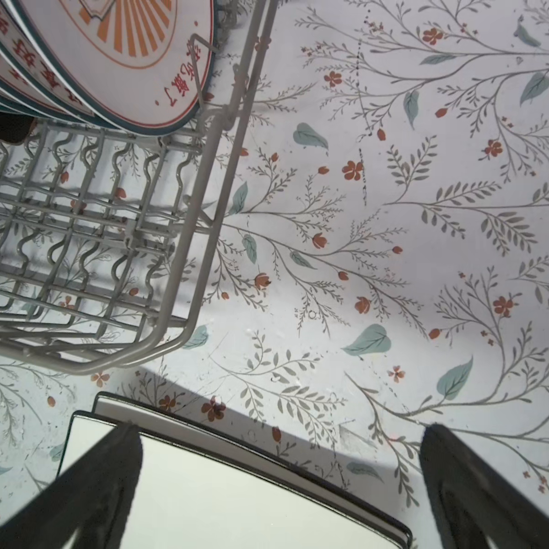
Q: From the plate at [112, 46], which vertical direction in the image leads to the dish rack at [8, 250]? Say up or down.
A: down
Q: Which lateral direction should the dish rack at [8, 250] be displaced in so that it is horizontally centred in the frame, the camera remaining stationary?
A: right
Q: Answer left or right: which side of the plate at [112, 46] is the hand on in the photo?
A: right
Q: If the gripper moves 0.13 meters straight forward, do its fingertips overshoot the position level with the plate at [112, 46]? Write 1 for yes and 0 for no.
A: 0
